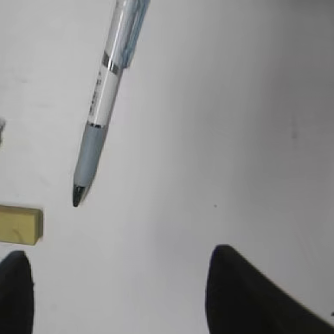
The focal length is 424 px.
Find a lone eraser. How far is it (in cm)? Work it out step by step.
Position in the image: (14, 222)
Opposite edges: (11, 243), (15, 206)
Apparent size = √((15 - 11)² + (243 - 206)²) = 37 px
Physical size ≈ 2.4 cm
Depth = focal length × physical size / apparent size = 424 × 2.4 / 37 = 27.5 cm
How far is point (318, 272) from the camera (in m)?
0.27
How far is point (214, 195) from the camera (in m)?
0.26
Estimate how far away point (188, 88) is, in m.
0.24
